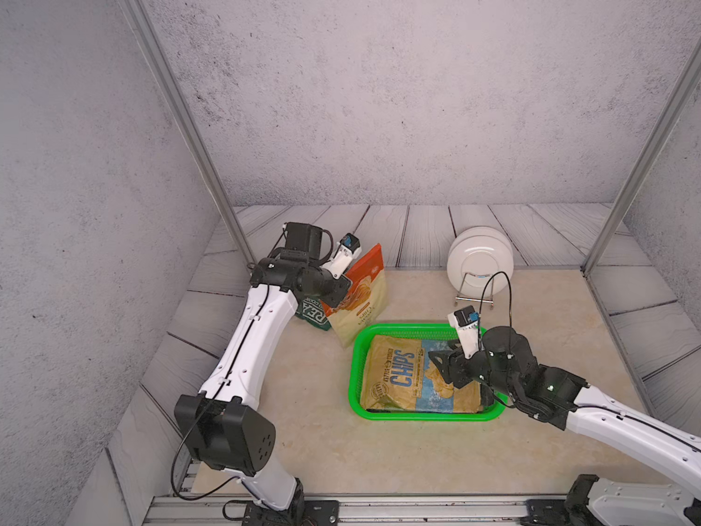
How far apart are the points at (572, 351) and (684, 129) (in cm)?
61.8
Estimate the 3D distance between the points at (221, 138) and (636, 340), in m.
1.30
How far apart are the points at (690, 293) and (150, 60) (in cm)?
133.1
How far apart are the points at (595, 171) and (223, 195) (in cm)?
106.9
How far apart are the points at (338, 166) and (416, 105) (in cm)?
26.6
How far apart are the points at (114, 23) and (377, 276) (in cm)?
72.1
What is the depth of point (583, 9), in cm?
72.7
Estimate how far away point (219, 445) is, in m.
0.47
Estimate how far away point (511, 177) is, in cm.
100.9
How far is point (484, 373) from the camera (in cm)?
62.3
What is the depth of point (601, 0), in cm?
71.9
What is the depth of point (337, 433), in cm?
87.4
